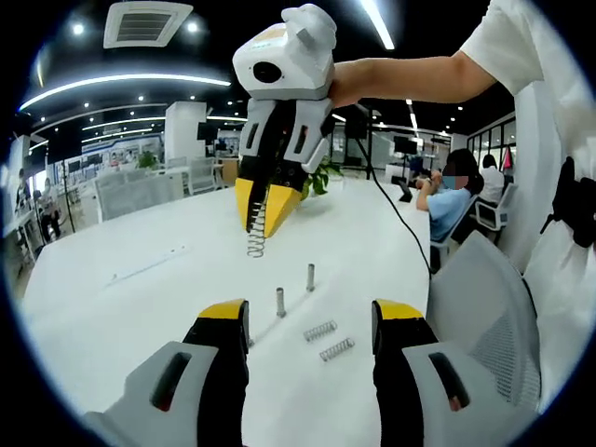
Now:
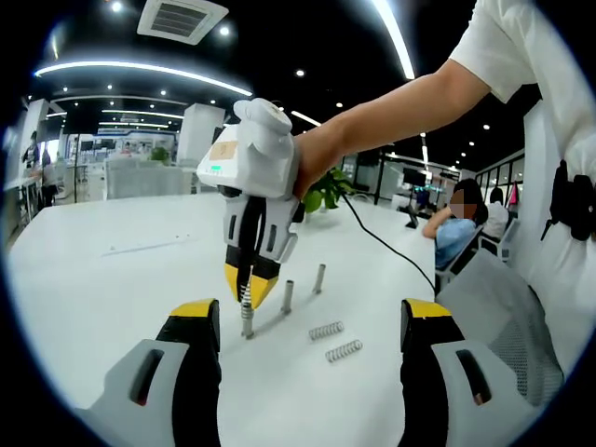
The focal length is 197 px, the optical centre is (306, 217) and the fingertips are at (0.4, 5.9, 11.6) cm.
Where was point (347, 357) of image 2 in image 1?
[341, 355]
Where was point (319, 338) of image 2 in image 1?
[314, 338]
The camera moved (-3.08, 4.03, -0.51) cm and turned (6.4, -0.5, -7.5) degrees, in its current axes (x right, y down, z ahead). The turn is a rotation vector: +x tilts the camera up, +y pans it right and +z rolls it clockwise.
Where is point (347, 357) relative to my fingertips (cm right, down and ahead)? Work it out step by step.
In image 1: (341, 355)
Lens distortion: too large to triangulate
Estimated depth ≈ 21.0 cm
Right of the camera ≈ 5.5 cm
Down from the camera ≈ 18.7 cm
From the fingertips = (right, down, depth) − fingertips = (5.5, 18.7, 21.0) − (0.4, 5.9, 11.6) = (5.1, 12.8, 9.4) cm
Between the fingers? no
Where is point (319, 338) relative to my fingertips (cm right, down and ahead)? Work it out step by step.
In image 1: (314, 338)
Lens distortion: too large to triangulate
Estimated depth ≈ 24.2 cm
Right of the camera ≈ 2.0 cm
Down from the camera ≈ 17.2 cm
From the fingertips = (right, down, depth) − fingertips = (2.0, 17.2, 24.2) − (0.4, 5.9, 11.6) = (1.6, 11.3, 12.6) cm
Between the fingers? no
